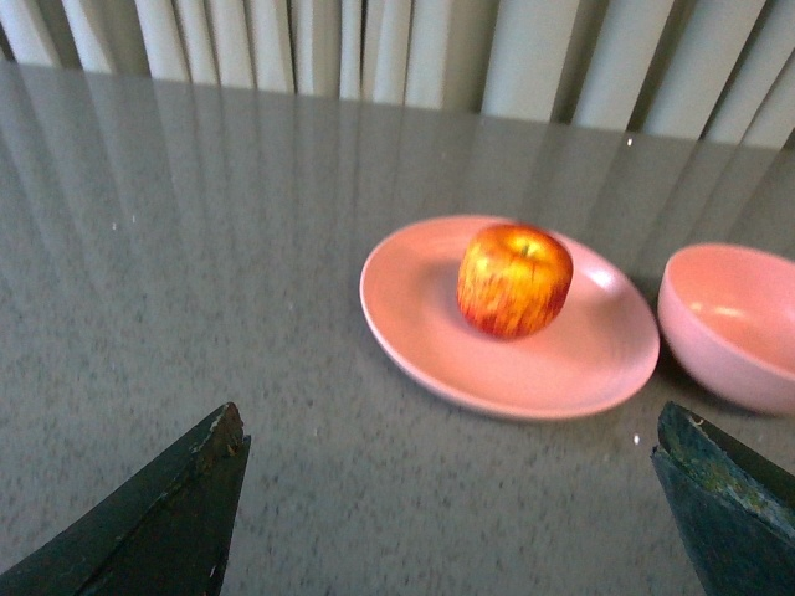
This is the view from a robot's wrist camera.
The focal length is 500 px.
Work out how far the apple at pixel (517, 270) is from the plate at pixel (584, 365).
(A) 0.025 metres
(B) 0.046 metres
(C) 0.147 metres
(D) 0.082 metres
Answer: D
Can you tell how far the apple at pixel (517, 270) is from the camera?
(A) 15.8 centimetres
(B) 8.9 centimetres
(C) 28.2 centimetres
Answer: C
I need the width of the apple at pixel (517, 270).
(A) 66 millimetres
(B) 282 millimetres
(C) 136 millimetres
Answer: A
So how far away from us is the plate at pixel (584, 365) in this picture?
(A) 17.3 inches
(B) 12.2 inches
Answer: B
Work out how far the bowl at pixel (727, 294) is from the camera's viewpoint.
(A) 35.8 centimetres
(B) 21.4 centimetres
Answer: A
